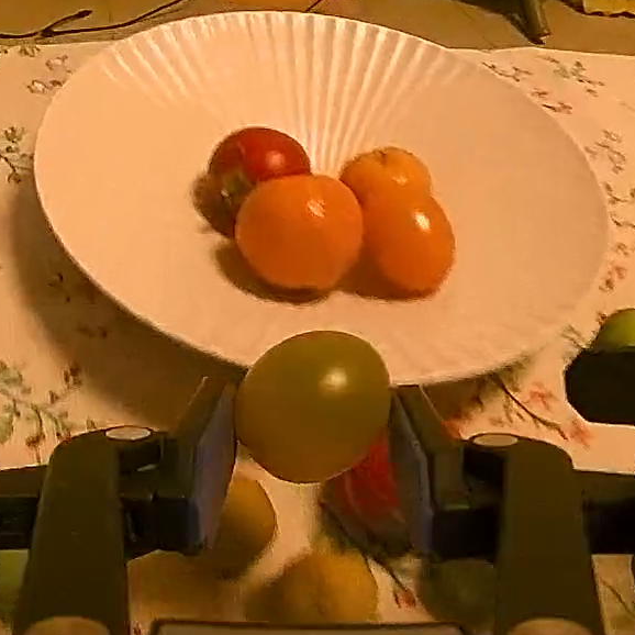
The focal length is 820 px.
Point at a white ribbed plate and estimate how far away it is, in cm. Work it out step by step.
Position in the image: (130, 132)
Edges: (35, 163), (606, 227)
Size in pixels = √((606 - 35)² + (227 - 163)²) = 575 px
True size ≈ 20.5 cm
Distance from the camera = focal length × true size / size in pixels = 820 × 20.5 / 575 = 29.2 cm
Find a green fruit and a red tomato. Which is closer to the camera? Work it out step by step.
Green fruit: at (313, 404), depth ≈ 14.5 cm
Red tomato: at (253, 157), depth ≈ 29.3 cm
Compare the depths: 14.5 < 29.3
Answer: green fruit
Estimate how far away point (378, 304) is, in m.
0.28
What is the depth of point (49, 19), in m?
1.11
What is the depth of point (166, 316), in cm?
23.1
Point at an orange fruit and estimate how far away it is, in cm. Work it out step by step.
Position in the image: (301, 231)
Edges: (235, 233), (363, 233)
Size in pixels = 363 - 235 = 128 px
True size ≈ 4.2 cm
Distance from the camera = focal length × true size / size in pixels = 820 × 4.2 / 128 = 26.9 cm
